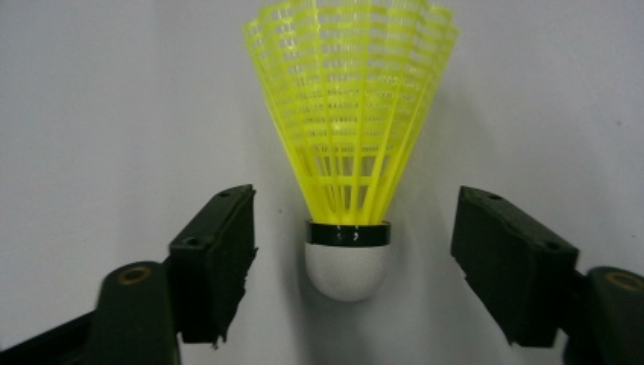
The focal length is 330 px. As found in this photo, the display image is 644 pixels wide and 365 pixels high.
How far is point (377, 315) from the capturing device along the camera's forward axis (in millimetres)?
108

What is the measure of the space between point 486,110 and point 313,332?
4.02 inches

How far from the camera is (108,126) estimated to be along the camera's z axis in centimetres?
14.6

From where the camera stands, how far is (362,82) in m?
0.082

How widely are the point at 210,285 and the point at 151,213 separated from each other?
81 mm

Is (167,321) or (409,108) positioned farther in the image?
(409,108)

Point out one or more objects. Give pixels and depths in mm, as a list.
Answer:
- yellow shuttlecock [350, 143]: 87 mm
- firm white cork [347, 268]: 92 mm

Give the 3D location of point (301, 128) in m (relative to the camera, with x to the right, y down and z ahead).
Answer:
(-0.005, -0.015, 0.090)

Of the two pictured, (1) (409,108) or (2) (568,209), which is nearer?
(1) (409,108)

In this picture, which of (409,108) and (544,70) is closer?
(409,108)

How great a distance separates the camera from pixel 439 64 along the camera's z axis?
0.297 feet

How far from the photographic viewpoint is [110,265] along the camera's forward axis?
12.7cm

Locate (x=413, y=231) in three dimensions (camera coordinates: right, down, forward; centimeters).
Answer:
(3.2, 1.7, 11.5)

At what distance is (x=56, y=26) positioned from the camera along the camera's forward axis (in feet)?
0.552

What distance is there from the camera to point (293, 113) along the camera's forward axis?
0.296 feet

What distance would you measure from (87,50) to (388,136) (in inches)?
6.30

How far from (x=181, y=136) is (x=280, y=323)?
8.5cm

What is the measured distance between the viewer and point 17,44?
0.552 ft
